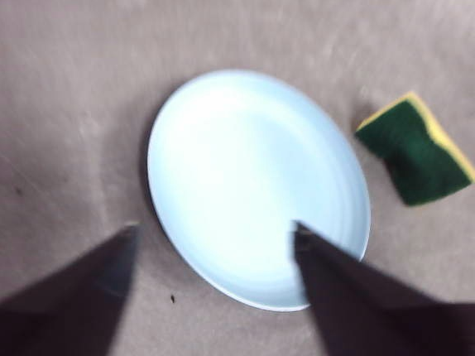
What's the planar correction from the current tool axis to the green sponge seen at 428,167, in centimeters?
It's 20.1 cm right and 6.2 cm down in the gripper's frame.
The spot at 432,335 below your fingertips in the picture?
Yes.
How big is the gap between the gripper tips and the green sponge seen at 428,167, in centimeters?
30.3 cm in a straight line.
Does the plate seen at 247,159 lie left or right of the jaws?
Right for the plate seen at 247,159.
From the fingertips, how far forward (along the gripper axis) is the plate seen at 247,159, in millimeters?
About 189 mm.
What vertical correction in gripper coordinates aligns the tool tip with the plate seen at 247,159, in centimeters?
The TCP, moving up or down in the gripper's own frame to center on the plate seen at 247,159, needs to go 4.3 cm down.
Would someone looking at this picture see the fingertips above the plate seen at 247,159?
No.
